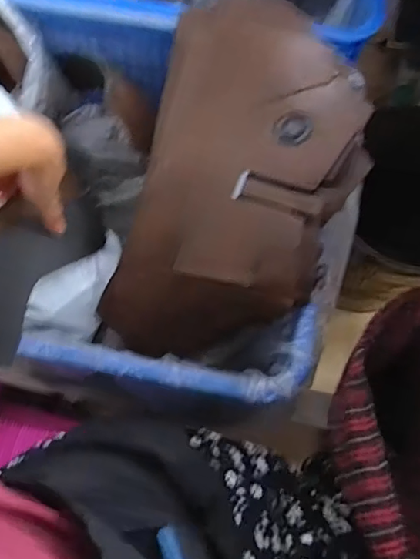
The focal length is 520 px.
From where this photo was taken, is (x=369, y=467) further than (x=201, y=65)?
No

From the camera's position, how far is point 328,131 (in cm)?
48.6

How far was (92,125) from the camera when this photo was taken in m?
0.64

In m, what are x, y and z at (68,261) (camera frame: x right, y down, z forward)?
(-0.148, -0.019, 0.534)

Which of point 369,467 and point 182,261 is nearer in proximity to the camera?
point 369,467

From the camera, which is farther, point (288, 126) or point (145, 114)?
point (145, 114)

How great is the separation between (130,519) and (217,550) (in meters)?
0.10

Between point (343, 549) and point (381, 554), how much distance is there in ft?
0.31

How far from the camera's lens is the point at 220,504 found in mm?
438

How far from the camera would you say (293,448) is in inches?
26.91

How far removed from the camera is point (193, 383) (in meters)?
0.48

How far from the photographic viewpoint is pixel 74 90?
0.67 meters

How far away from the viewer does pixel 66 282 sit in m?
0.54

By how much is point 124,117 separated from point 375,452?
41.6 cm

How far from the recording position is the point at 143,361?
1.608ft

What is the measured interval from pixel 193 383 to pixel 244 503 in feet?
0.35

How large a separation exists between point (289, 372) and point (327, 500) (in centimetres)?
11.6

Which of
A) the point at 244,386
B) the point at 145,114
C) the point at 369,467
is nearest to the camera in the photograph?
the point at 369,467

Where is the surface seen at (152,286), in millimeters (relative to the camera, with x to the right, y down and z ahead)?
(-58, 7, 523)

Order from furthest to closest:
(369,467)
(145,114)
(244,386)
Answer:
(145,114), (244,386), (369,467)

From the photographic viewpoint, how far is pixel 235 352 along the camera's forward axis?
57.6 centimetres

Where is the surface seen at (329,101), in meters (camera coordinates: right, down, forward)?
(0.115, -0.172, 0.498)

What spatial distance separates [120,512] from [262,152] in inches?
12.85
